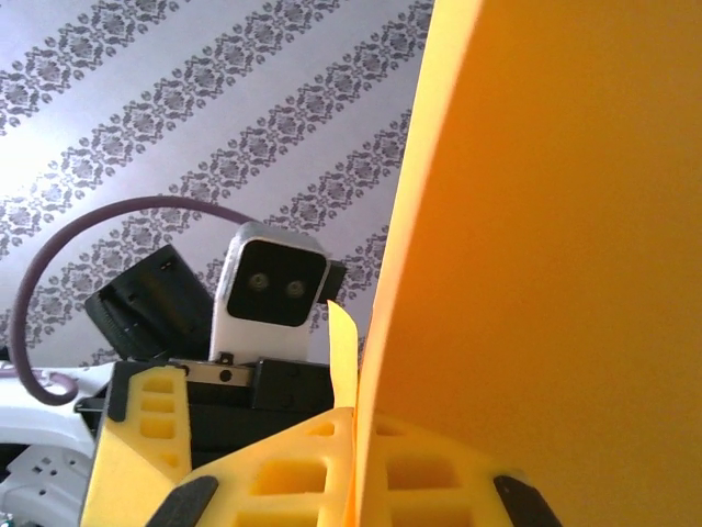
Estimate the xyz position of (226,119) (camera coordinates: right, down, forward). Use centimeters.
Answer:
(-20.2, -24.1, 69.5)

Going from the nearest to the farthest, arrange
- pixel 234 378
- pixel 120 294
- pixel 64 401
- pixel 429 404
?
pixel 429 404 < pixel 234 378 < pixel 120 294 < pixel 64 401

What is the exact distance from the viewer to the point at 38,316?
2.190ft

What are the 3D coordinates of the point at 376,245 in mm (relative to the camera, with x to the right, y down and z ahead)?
(45, -41, 769)

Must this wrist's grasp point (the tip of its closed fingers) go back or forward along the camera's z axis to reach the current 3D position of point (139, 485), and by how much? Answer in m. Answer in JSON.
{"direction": "forward", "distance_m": 0.030}

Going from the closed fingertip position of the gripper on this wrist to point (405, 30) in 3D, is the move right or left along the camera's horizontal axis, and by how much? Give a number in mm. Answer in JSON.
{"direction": "right", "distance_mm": 92}

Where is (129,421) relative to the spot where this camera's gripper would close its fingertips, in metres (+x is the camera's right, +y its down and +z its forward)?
(-0.072, 0.014, 0.044)

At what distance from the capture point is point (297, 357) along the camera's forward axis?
22.6cm

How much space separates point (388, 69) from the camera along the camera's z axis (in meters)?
0.740

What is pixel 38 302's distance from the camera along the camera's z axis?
666 mm

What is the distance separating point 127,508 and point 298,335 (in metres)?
0.111

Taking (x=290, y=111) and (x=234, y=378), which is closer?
(x=234, y=378)

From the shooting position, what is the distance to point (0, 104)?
0.642m

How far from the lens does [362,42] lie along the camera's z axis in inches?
28.50

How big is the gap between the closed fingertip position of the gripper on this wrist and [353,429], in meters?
0.015

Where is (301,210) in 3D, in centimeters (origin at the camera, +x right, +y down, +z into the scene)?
(-8.5, -9.8, 73.4)

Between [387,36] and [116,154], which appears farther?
[387,36]

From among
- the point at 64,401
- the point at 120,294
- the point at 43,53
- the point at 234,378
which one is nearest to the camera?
the point at 234,378

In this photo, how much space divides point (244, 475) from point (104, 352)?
0.738 meters

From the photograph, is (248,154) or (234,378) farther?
(248,154)

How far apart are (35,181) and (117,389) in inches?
26.39

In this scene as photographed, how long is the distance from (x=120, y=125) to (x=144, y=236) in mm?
175

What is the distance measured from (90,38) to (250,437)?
713mm

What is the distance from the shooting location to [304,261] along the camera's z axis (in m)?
0.203

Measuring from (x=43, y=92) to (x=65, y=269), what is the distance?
27.0 cm

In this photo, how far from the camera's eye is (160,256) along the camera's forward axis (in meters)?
0.258

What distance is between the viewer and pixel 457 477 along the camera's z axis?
0.213 ft
